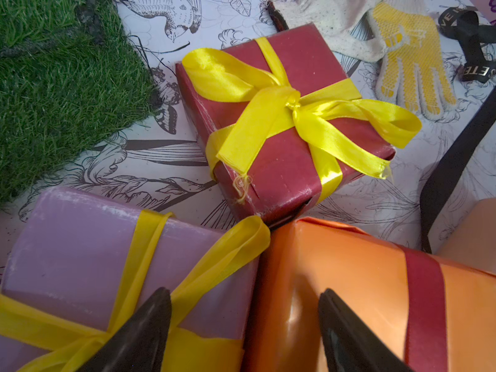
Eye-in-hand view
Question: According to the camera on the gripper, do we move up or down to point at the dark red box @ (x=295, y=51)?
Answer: up

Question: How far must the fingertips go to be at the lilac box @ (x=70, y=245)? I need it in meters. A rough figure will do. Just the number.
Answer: 0.10

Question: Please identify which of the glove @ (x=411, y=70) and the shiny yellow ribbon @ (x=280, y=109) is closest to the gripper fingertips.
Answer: shiny yellow ribbon

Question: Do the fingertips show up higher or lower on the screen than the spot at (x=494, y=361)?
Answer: higher

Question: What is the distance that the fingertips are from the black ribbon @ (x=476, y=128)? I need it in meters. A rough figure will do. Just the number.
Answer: 0.40

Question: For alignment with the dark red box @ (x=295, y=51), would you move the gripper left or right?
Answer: right

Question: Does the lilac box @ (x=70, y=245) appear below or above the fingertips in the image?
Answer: above

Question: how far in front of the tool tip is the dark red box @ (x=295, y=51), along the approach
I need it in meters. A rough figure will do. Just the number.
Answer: 0.14

